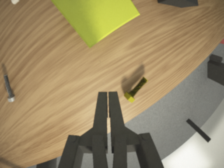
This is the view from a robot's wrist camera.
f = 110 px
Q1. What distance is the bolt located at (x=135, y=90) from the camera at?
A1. From the lens, the bolt located at (x=135, y=90) is about 16.8 cm away.

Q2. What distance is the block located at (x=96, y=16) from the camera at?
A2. From the lens, the block located at (x=96, y=16) is about 7.5 cm away.

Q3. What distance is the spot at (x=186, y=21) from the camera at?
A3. From the lens, the spot at (x=186, y=21) is about 15.4 cm away.

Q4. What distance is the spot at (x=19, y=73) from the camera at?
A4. From the lens, the spot at (x=19, y=73) is about 11.9 cm away.

